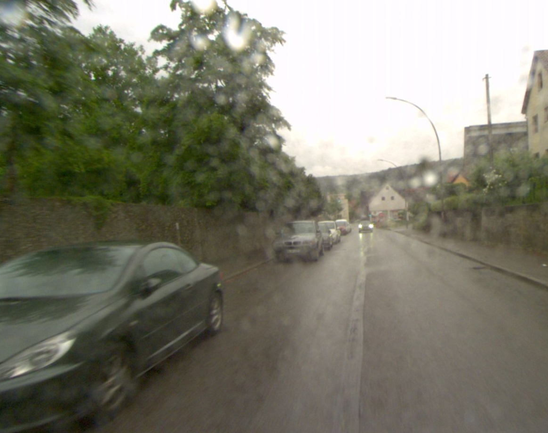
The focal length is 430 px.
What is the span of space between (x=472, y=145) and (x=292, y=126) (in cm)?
2665

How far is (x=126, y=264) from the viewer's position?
4.85 m

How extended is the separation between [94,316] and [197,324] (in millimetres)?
1907

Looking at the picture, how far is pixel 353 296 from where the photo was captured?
9.12 meters

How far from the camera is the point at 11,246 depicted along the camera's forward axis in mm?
8734

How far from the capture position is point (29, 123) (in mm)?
8249

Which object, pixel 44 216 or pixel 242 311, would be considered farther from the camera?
pixel 44 216

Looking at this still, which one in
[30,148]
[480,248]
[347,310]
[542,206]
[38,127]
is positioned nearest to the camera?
[347,310]

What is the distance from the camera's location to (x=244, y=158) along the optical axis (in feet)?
60.5

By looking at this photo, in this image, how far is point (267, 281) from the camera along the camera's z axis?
1276cm

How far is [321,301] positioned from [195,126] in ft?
38.3

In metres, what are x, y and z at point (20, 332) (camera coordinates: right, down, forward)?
(-1.80, 0.86, 3.63)

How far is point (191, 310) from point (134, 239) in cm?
765

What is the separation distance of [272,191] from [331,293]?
1134cm

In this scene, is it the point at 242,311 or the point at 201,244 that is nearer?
the point at 242,311

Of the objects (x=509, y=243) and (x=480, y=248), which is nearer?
(x=509, y=243)

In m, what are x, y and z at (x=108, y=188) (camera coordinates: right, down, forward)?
(-4.18, -0.72, 12.58)

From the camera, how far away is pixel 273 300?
371 inches

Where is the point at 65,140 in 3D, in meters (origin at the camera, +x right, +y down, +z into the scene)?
(-3.91, -1.49, 9.49)

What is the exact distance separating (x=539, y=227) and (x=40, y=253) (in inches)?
533

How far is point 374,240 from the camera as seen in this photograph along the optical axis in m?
32.5

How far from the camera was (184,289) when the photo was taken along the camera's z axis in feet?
18.2

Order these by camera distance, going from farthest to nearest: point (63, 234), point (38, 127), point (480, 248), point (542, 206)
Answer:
point (480, 248) > point (542, 206) > point (63, 234) > point (38, 127)
